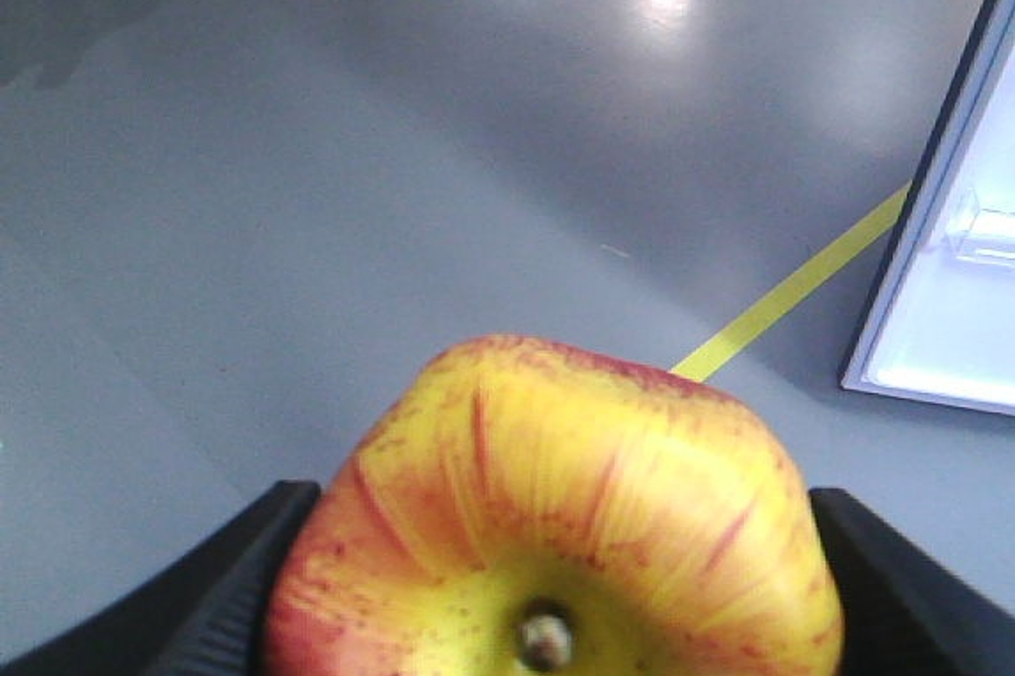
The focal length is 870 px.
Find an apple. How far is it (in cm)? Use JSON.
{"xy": [557, 577], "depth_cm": 10.0}
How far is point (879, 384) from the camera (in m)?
1.373
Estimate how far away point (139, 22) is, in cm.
229.3
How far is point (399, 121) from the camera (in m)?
2.024
